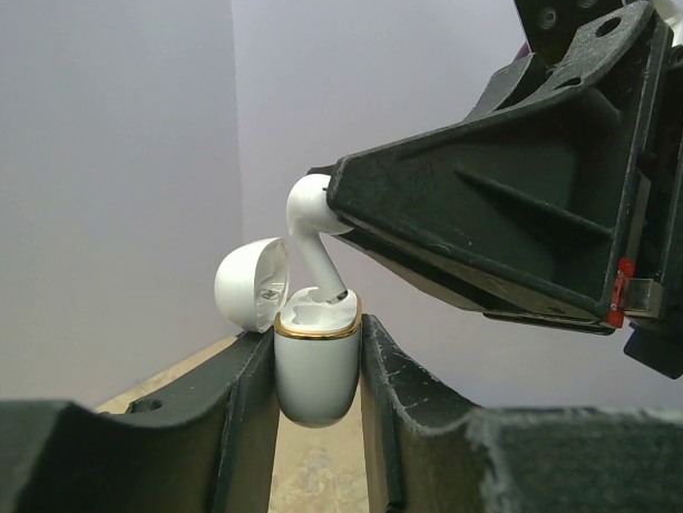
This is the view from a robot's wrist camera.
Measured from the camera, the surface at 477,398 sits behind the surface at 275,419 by 59.5 centimetres.
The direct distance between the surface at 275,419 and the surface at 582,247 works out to 9.9 centimetres.
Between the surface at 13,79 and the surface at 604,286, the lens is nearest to the surface at 604,286.
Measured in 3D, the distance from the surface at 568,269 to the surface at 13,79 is 64.0 centimetres.
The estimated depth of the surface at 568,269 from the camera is 12.1 centimetres.
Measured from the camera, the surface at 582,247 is 11.9 centimetres away.
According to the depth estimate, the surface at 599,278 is 11.4 centimetres from the camera.
